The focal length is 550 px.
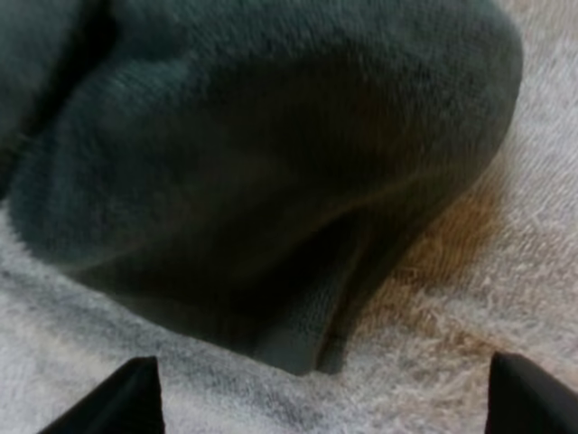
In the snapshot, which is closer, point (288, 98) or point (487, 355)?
point (288, 98)

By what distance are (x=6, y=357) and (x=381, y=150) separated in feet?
0.545

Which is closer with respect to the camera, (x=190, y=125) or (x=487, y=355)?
(x=190, y=125)

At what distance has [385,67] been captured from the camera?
0.167m

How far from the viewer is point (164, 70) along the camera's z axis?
16.2cm

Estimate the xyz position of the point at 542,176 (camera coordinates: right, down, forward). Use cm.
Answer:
(9.6, -1.9, 21.6)

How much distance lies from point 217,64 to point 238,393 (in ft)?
0.428

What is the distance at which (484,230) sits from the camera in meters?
0.217

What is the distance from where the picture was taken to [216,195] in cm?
17.8

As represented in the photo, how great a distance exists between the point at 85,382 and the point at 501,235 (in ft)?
0.572

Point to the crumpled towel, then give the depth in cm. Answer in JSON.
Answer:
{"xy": [271, 163], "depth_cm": 17.9}

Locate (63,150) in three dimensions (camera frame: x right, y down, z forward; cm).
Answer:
(-7.5, -2.4, 17.9)

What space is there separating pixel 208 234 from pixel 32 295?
0.270 ft

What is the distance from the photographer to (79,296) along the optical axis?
217mm

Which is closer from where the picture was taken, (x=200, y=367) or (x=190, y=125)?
(x=190, y=125)

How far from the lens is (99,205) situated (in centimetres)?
17.4

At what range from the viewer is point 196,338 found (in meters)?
0.211

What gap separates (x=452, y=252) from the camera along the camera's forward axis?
0.217m
